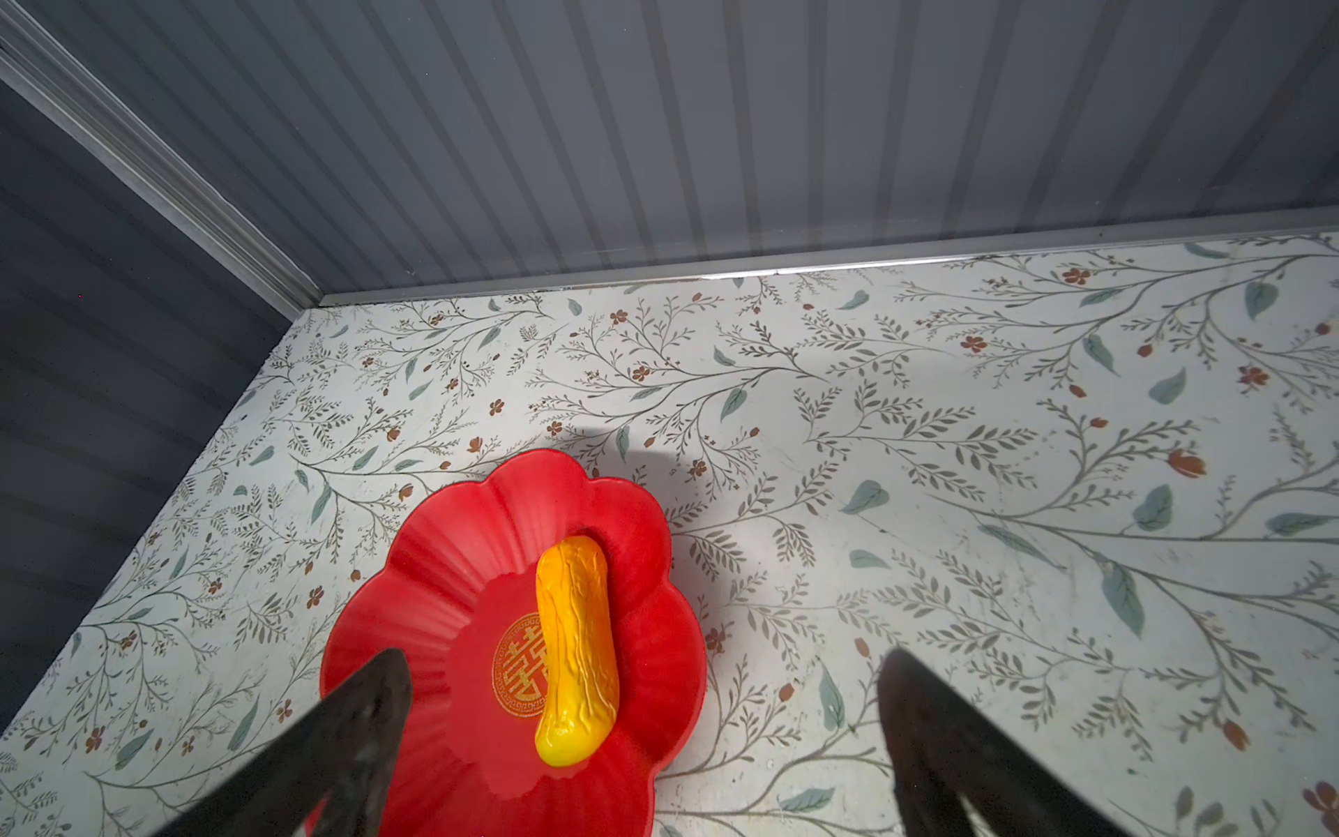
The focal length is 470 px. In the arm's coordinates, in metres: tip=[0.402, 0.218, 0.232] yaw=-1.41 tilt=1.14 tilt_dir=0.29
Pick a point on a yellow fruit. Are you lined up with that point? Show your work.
Yellow fruit: at (569, 573)
Where the gripper would land if it went straight down: (752, 747)
Error right in the picture ≈ -0.096 m
Error up in the picture ≈ 0.085 m
Picture right, in the arm's axes = (cos(yaw), sin(yaw)) = (cos(-1.41), sin(-1.41)) = (0.160, -0.987)
Picture up, in the arm's axes = (-sin(yaw), cos(yaw)) = (0.987, 0.160)
Move = error right × picture right + error up × picture up = -0.096 × (0.160, -0.987) + 0.085 × (0.987, 0.160) = (0.069, 0.108) m
Goal = tip + move = (0.402, 0.218) + (0.069, 0.108) = (0.471, 0.326) m
Distance to move = √(0.069² + 0.108²) = 0.128 m
Lined up (within 0.02 m)? 0.128 ≥ 0.02, so no
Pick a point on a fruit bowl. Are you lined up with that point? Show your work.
Fruit bowl: at (448, 605)
Where the gripper would land if it went straight down: (752, 747)
Error right in the picture ≈ -0.209 m
Error up in the picture ≈ 0.088 m
Picture right, in the arm's axes = (cos(yaw), sin(yaw)) = (cos(-1.41), sin(-1.41)) = (0.160, -0.987)
Picture up, in the arm's axes = (-sin(yaw), cos(yaw)) = (0.987, 0.160)
Move = error right × picture right + error up × picture up = -0.209 × (0.160, -0.987) + 0.088 × (0.987, 0.160) = (0.053, 0.220) m
Goal = tip + move = (0.402, 0.218) + (0.053, 0.220) = (0.455, 0.438) m
Distance to move = √(0.053² + 0.220²) = 0.226 m
Lined up (within 0.02 m)? 0.226 ≥ 0.02, so no
